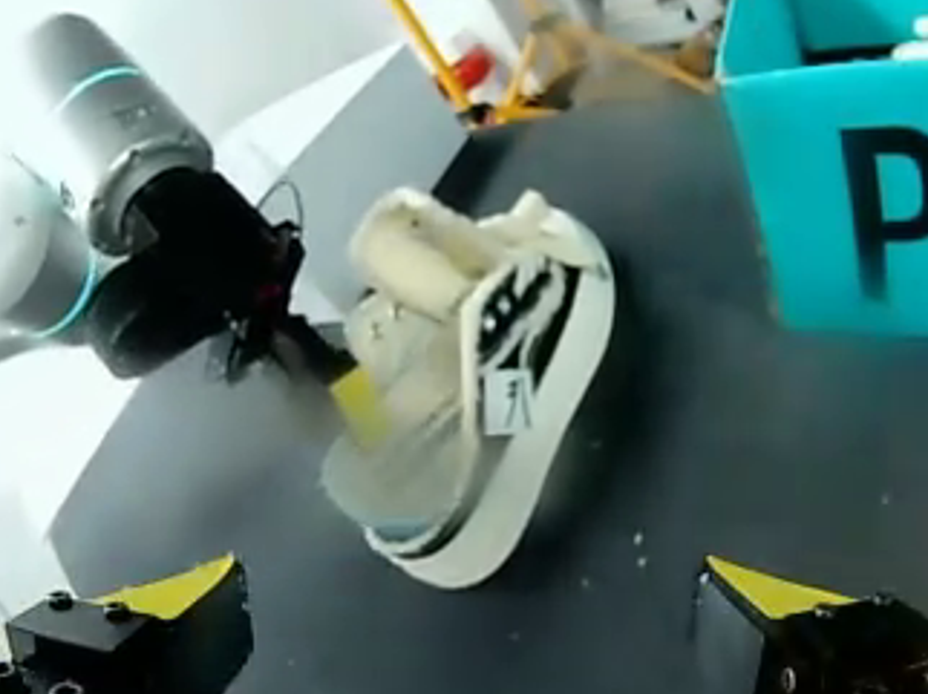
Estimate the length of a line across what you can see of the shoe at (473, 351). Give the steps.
Real span ≈ 20.1 cm
Edge pixels: (443, 587), (490, 221)
Span in the image = √((490 − 443)² + (587 − 221)²) = 369 px
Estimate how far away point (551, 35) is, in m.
2.12
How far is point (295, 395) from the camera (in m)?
0.52
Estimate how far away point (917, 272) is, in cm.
22.9
